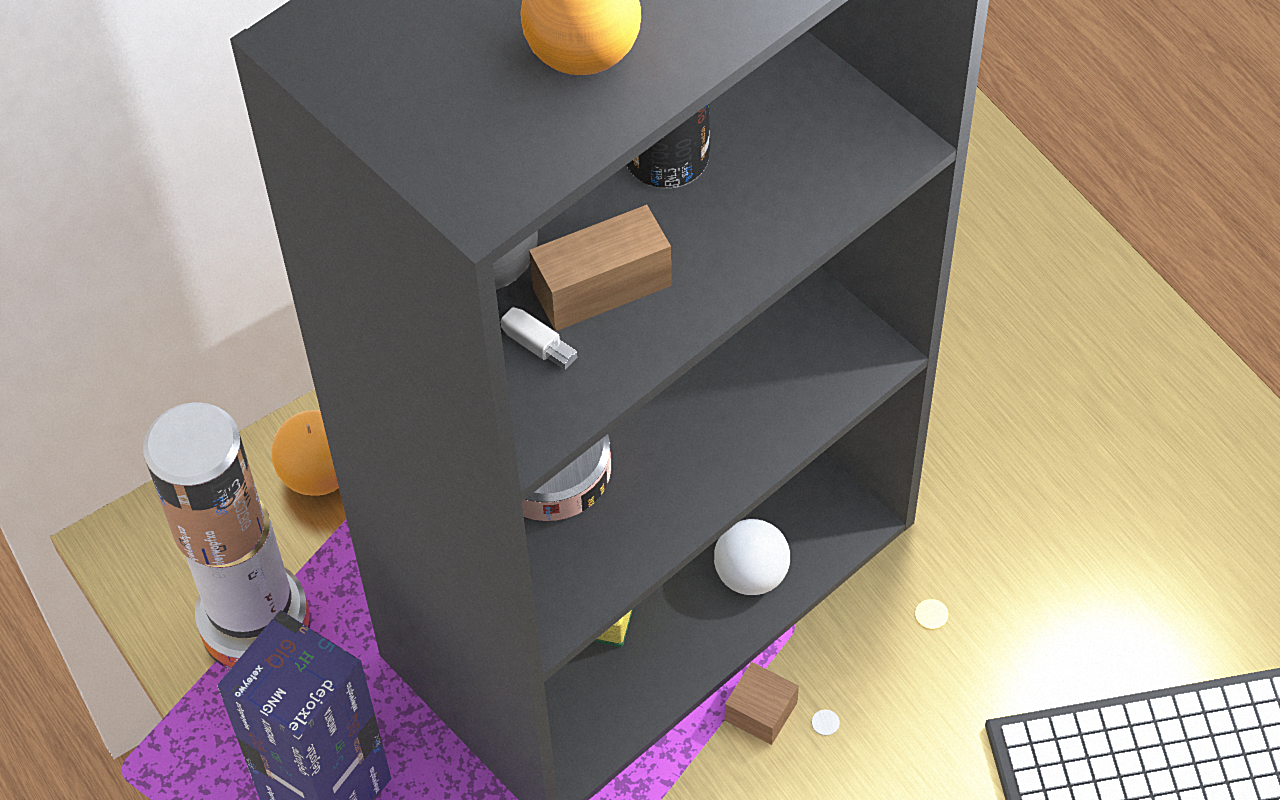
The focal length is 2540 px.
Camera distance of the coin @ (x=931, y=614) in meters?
~1.96 metres
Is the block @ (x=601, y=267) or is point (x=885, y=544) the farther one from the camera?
point (x=885, y=544)
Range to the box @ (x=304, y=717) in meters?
~1.70 metres
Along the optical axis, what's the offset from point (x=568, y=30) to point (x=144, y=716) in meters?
~1.51 metres
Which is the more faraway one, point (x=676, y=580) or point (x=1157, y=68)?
point (x=1157, y=68)
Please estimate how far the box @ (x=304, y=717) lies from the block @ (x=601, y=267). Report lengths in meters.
~0.41 metres
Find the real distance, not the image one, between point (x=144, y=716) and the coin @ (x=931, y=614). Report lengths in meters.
~1.14 metres
